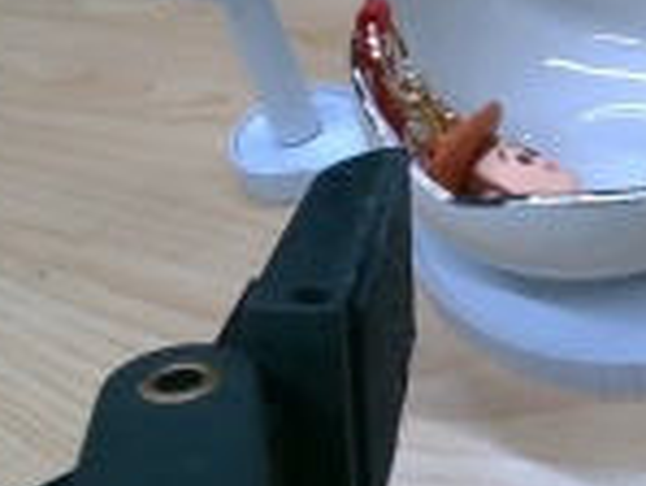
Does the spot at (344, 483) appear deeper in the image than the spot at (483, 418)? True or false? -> False.
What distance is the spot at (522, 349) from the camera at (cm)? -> 28
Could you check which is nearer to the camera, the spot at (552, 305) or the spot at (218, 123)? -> spot at (552, 305)
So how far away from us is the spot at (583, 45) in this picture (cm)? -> 31
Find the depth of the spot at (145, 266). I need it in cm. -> 38
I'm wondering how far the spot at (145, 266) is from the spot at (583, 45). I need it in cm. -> 19
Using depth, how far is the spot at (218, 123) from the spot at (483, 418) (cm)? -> 21
